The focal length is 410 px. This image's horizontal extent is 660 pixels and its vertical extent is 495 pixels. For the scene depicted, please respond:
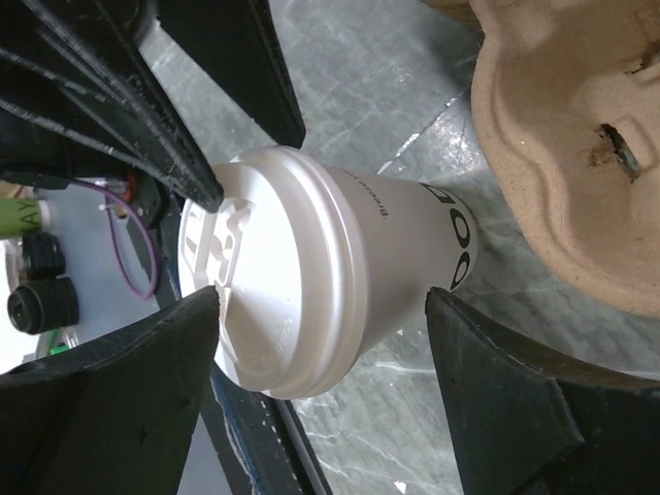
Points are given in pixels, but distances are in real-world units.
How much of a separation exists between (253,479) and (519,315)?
30.5cm

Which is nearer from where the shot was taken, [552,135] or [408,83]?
[552,135]

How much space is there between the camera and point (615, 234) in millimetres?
127

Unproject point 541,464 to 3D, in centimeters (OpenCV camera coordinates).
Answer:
(3.3, 3.6, 6.5)

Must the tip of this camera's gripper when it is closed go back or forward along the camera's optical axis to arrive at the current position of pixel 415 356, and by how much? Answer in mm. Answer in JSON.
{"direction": "forward", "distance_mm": 95}

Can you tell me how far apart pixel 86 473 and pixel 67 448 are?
0.011m

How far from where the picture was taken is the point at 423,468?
24.9cm

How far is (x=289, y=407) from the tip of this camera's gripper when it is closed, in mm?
225

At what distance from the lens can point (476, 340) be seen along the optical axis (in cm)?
9.4

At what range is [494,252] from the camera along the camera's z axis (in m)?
0.204

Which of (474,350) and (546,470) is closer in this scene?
(546,470)

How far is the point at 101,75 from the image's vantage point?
108 mm

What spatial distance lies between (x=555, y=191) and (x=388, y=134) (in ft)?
0.433

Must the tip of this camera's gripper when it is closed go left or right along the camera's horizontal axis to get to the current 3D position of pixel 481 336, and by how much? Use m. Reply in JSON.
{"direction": "right", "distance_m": 0.039}

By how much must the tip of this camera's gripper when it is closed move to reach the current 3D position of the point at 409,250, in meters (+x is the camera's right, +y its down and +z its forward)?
(0.030, -0.017, -0.008)

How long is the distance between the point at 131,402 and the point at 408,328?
183mm

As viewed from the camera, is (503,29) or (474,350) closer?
(474,350)

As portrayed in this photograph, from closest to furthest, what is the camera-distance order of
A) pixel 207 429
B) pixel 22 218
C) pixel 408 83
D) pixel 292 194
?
pixel 292 194
pixel 408 83
pixel 207 429
pixel 22 218

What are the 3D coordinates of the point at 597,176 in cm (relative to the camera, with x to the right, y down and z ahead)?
(8.3, -2.2, 12.9)

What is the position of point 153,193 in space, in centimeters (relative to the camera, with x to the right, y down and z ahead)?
(-19.9, -5.6, 43.6)

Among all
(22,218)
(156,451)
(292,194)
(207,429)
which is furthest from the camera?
(22,218)

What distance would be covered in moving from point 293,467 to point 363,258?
29.3cm

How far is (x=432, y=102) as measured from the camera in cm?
21.7

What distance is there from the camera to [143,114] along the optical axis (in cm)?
10.8

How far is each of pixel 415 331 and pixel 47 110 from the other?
203 mm

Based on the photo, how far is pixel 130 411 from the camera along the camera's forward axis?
8.3 cm

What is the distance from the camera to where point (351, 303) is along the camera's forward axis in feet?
0.382
